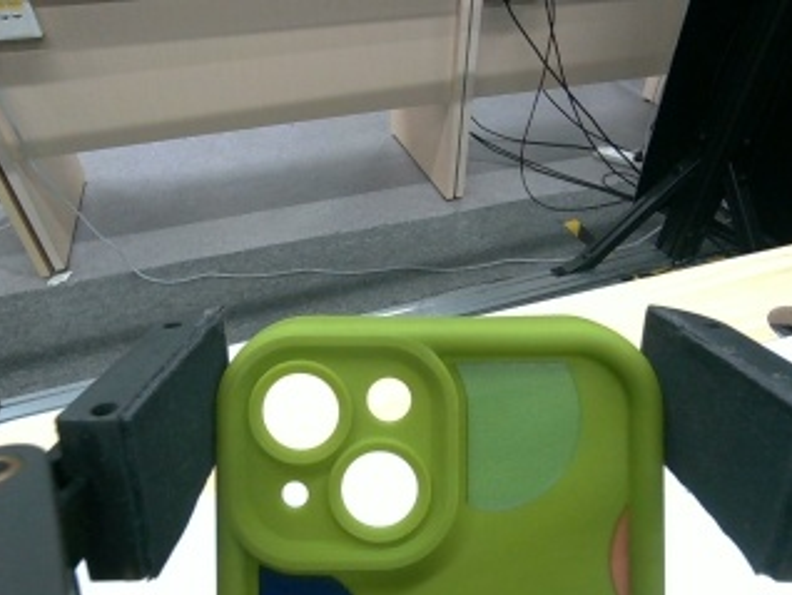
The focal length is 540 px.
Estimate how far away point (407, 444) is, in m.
0.088
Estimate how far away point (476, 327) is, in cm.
8.9
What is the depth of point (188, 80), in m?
1.288
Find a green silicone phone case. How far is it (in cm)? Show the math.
Pixel: (499, 407)
Endpoints: (220, 456), (661, 456)
Size in the image = 661 − 220 = 441 px
Actual size ≈ 7.2 cm
Depth = focal length × actual size ÷ size in the image = 540 × 7.2 ÷ 441 = 8.8 cm
